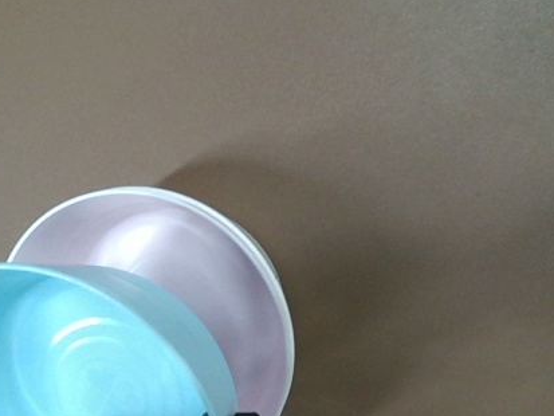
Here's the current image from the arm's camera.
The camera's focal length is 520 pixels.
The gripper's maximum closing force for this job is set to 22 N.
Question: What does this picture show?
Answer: A light blue bowl overlaps a pale pink bowl with a white rim on a plain brown surface.

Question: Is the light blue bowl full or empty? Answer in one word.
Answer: Empty

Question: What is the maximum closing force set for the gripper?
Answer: The maximum closing force is set to 22 N.

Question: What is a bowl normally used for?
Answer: It is used for holding or serving food.

Question: What's the camera depth reading for the pink bowl near <208, 282>? Measure in centimeters. Answer in JSON.
Answer: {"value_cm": 22.0}

